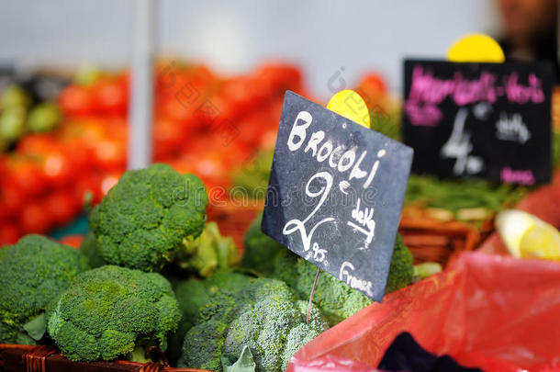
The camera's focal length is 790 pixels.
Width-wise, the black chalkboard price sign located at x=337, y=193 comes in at 204 millimeters.
